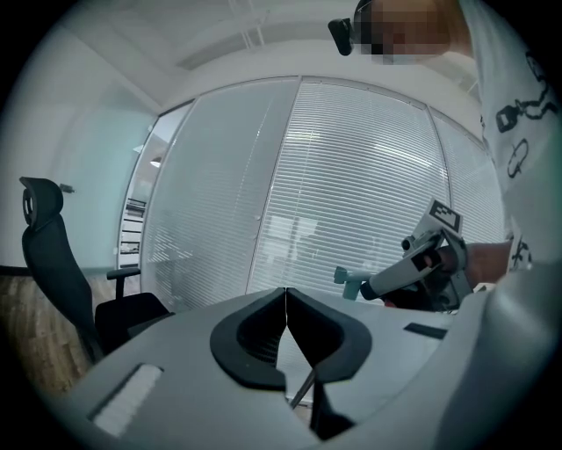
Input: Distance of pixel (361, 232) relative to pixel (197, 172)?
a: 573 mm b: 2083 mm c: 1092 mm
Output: c
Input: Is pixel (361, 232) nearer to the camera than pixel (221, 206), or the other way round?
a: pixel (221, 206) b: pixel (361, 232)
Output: b
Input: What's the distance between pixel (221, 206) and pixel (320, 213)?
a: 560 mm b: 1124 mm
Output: a
